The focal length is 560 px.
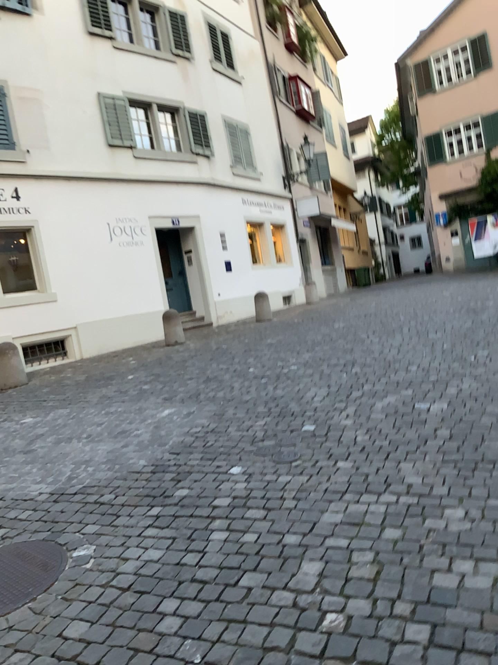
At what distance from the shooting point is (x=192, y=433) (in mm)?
4465

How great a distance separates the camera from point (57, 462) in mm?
4309

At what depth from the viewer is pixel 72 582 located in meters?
2.62

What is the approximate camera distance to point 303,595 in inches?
87.4

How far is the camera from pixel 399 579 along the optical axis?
221 centimetres

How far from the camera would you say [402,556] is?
2.37 m

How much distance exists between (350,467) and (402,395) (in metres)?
1.13

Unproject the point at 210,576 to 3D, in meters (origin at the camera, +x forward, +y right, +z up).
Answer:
(2.46, -0.17, -1.11)

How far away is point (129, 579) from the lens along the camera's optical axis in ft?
8.40

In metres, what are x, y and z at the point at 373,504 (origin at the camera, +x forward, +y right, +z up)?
(2.84, 0.64, -0.91)

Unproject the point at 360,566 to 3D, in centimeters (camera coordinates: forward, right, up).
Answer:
(234, 48, -101)

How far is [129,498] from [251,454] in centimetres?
86

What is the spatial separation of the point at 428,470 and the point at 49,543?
214 cm

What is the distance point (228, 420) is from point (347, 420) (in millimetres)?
1071

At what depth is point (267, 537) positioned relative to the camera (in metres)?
2.69

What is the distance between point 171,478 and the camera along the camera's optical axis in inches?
144
